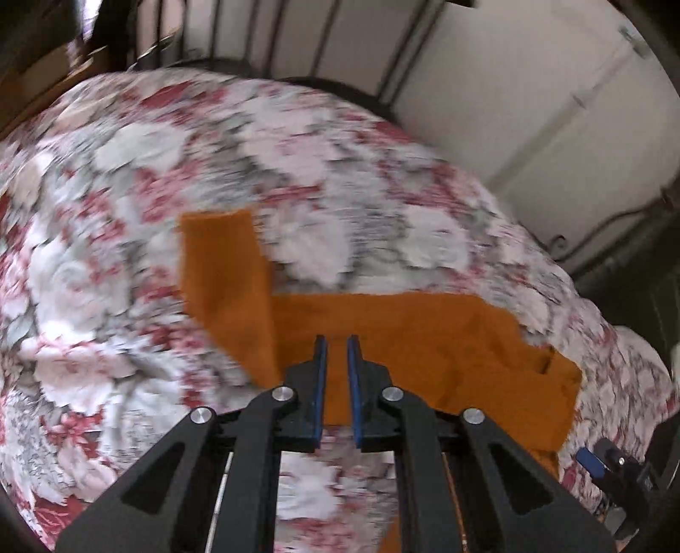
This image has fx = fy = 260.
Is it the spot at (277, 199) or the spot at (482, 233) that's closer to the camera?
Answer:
the spot at (277, 199)
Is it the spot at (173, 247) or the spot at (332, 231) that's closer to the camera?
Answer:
the spot at (173, 247)
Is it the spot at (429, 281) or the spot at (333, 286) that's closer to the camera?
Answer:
the spot at (333, 286)
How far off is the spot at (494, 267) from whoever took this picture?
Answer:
roughly 315 mm
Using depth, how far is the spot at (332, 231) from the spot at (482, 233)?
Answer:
roughly 227 mm
